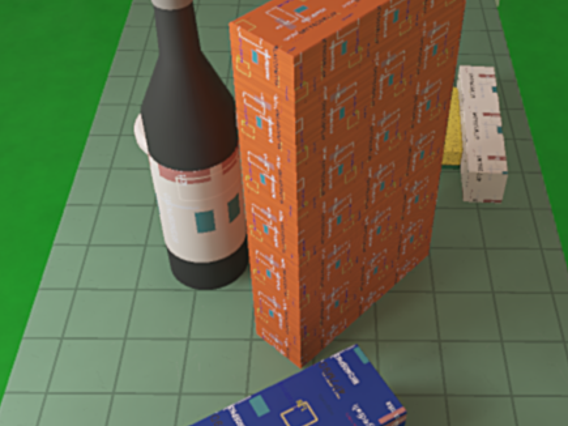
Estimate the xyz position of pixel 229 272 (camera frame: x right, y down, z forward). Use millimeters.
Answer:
(-51, 55, 756)

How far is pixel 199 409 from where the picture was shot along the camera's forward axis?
67.5 cm

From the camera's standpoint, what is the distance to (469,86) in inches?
35.58

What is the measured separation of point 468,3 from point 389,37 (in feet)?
2.059

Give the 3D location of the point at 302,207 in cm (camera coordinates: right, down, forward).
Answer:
(1.3, -0.4, 56.3)

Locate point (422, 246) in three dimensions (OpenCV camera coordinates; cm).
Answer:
(13.1, 3.2, 76.2)

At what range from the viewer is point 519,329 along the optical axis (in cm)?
71.9

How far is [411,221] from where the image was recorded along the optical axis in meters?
0.715

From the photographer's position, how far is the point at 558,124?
6.211ft

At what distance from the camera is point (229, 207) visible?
2.303ft

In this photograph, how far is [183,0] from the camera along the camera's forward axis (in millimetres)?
576

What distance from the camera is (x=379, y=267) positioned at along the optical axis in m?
0.712

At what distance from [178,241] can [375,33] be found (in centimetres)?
29.0

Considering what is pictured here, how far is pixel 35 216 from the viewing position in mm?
1725
